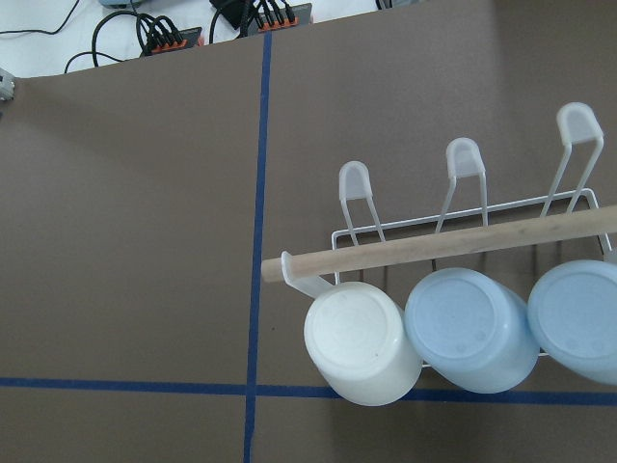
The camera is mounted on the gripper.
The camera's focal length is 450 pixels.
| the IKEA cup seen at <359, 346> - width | 5.3 centimeters |
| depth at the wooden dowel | 21.8 centimeters |
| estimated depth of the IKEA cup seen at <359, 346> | 24.5 centimeters |
